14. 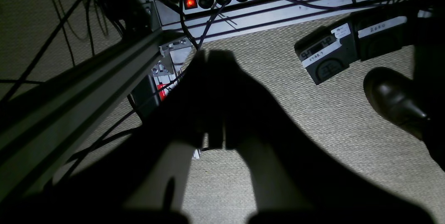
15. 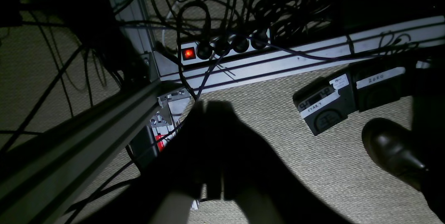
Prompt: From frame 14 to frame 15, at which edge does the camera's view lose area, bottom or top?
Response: Bottom.

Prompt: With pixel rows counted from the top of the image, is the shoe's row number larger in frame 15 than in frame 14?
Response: Yes.

